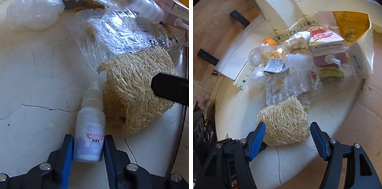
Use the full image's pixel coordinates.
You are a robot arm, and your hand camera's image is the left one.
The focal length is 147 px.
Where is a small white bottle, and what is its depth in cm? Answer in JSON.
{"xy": [89, 134], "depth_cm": 10.9}
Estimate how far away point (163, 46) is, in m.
0.155
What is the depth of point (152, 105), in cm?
11.6
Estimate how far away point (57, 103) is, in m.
0.136
